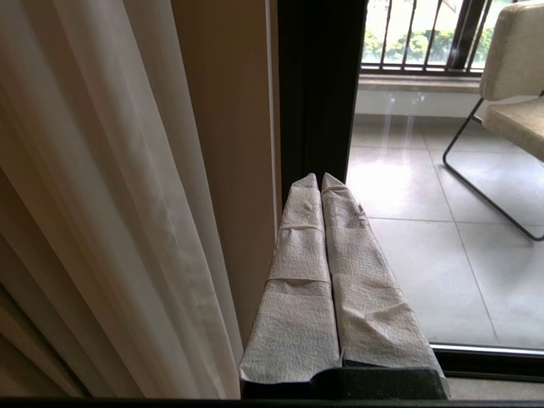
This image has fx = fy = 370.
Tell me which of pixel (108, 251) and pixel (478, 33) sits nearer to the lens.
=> pixel (108, 251)
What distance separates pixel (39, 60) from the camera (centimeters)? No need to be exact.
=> 31
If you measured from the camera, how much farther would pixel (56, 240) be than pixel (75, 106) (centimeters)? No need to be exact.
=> 7
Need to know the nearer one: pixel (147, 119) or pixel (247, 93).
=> pixel (147, 119)
